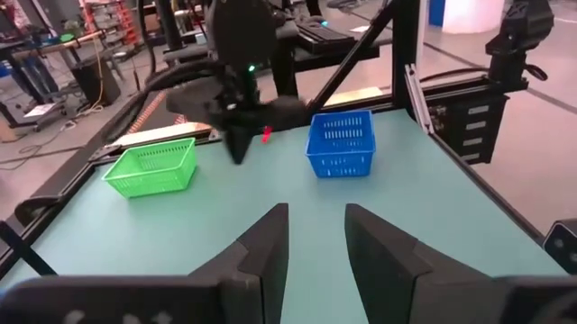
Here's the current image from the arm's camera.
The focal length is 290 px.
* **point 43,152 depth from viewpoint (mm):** 2907
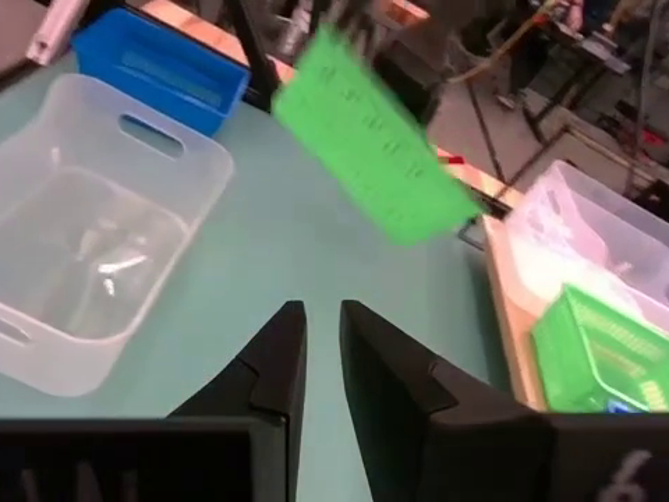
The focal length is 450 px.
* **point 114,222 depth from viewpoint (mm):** 341
